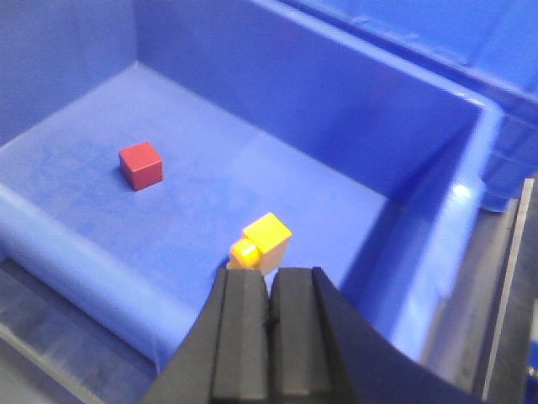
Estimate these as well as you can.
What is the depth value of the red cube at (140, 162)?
Depth: 0.449 meters.
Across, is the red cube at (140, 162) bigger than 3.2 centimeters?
Yep
